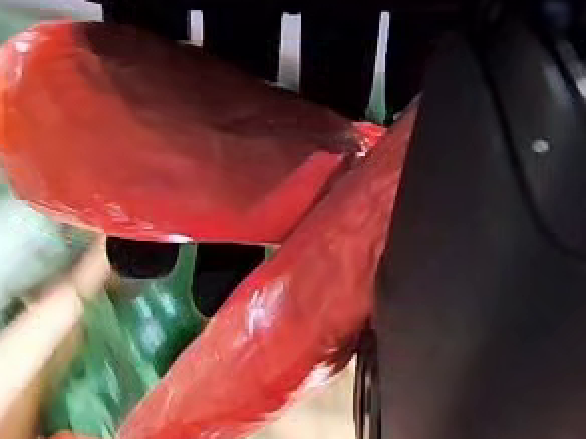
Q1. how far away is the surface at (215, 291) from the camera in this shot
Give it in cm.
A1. 13.3 centimetres

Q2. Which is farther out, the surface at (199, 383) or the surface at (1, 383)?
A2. the surface at (1, 383)

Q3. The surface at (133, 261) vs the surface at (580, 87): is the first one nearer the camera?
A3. nope

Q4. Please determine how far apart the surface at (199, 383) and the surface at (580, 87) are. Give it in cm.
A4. 8.2 centimetres

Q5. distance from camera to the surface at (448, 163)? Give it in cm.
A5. 6.0 centimetres

